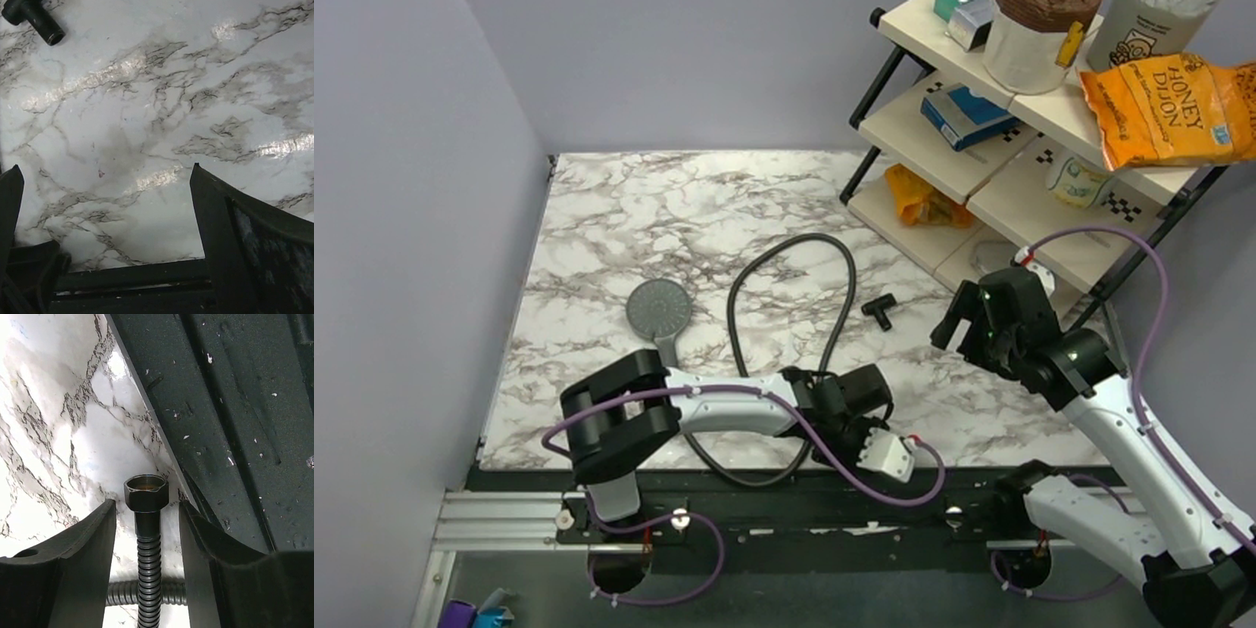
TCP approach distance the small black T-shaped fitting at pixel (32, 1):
21 centimeters.
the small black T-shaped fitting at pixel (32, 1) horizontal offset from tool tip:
Left by 8 centimeters.
